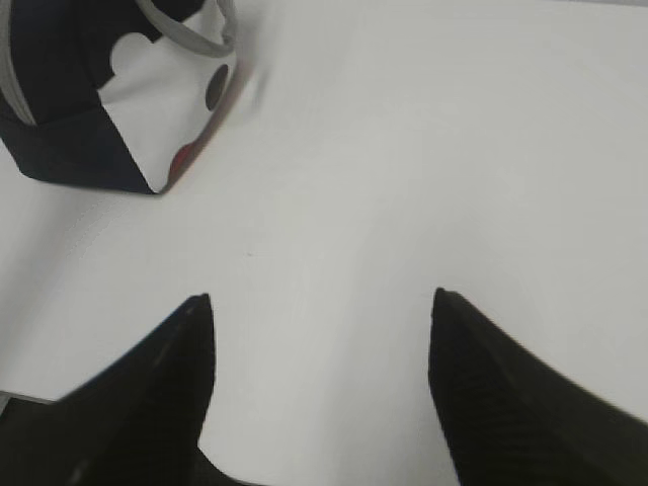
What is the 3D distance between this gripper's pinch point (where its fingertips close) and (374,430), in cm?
24.2

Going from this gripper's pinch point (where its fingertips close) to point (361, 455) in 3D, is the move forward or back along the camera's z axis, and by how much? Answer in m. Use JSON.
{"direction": "forward", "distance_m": 0.204}

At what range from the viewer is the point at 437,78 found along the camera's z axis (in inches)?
20.85

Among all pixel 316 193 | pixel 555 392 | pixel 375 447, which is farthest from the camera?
pixel 316 193

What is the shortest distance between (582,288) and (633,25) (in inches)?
14.01

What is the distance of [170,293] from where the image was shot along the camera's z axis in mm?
402

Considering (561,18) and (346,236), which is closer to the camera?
(346,236)

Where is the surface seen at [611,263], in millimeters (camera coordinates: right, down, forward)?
(223, 31, 393)

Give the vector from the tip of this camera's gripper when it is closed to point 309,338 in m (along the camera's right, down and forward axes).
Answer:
(-0.012, 0.061, 0.252)

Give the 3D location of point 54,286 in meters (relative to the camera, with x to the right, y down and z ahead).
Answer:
(-0.224, 0.051, 0.413)

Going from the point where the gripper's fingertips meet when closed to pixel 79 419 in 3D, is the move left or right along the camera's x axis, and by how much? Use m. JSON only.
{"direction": "left", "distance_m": 0.033}

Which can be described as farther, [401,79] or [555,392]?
[401,79]

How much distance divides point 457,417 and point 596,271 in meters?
0.342

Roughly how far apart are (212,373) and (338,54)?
0.500 meters

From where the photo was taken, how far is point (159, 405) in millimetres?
83

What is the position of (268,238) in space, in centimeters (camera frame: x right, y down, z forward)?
(-5.0, 1.2, 42.7)

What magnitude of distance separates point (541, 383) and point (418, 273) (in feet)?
1.052

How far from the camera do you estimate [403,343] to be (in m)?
0.366

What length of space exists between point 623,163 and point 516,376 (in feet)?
1.457

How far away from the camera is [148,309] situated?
0.395 metres

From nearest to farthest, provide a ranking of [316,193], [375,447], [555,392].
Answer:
[555,392] < [375,447] < [316,193]

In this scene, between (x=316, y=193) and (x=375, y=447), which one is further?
(x=316, y=193)

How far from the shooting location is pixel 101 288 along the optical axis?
1.341ft

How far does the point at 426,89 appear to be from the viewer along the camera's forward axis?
0.521 metres

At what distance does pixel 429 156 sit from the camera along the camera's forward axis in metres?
0.469

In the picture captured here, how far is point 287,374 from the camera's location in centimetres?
35.9

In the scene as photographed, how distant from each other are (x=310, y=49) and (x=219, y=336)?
0.349 meters
